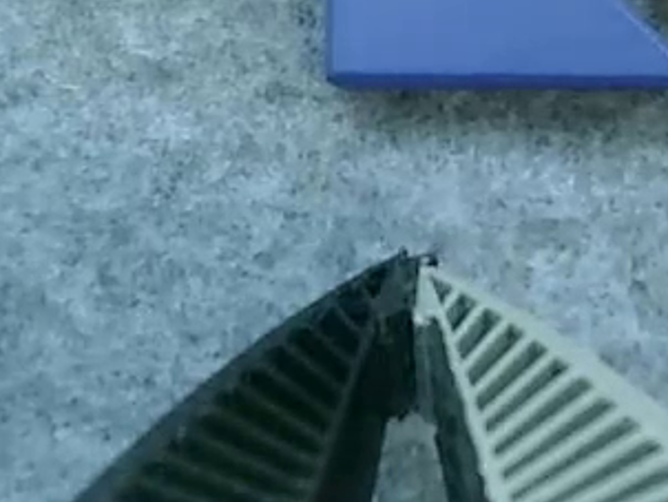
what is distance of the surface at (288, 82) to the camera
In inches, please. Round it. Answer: 5in
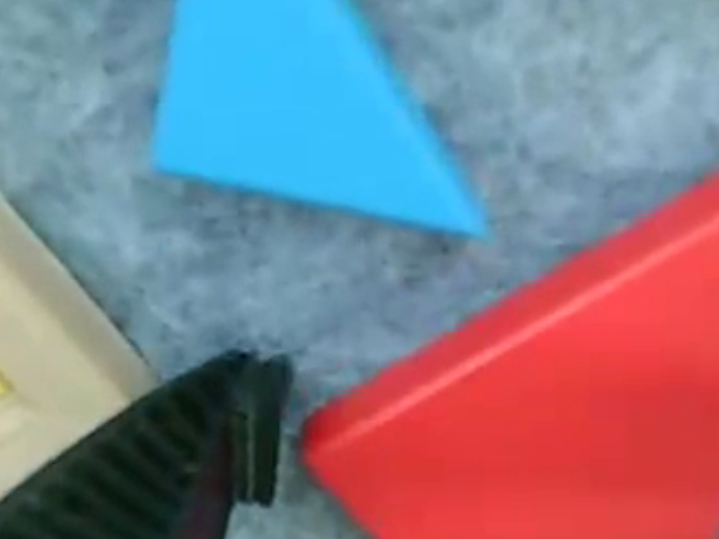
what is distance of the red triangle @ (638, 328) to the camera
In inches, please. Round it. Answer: 4in
